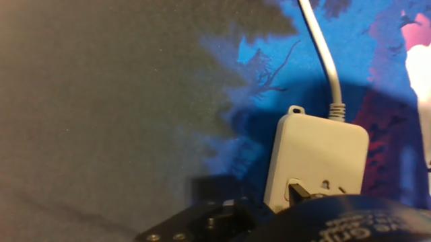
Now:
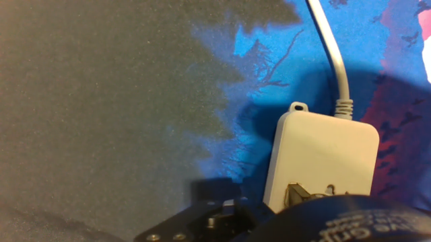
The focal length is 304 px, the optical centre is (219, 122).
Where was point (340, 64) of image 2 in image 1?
[333, 71]
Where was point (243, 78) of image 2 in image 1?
[246, 84]
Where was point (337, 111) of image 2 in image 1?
[330, 114]
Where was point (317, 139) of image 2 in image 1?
[313, 139]
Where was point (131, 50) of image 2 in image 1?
[145, 57]
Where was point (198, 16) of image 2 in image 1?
[206, 27]
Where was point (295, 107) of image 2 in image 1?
[293, 110]
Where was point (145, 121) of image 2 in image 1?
[157, 122]
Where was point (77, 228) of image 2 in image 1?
[94, 220]
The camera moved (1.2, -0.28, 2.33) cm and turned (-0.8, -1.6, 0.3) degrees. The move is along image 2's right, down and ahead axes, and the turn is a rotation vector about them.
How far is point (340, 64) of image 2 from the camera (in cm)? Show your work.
Same point in image 1: (333, 71)
Lens distortion: small
Corrected for the turn = (333, 71) rotated by (0.8, 1.6, -0.3) degrees = (343, 65)
Parallax in x = 343 - 340 = 3 px, too small to triangulate
Depth by eye: about 24.3 cm
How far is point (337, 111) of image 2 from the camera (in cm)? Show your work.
Same point in image 1: (330, 114)
Lens distortion: small
Corrected for the turn = (330, 114) rotated by (0.8, 1.6, -0.3) degrees = (340, 109)
Parallax in x = 340 - 337 = 3 px, too small to triangulate
Depth by eye: about 23.3 cm
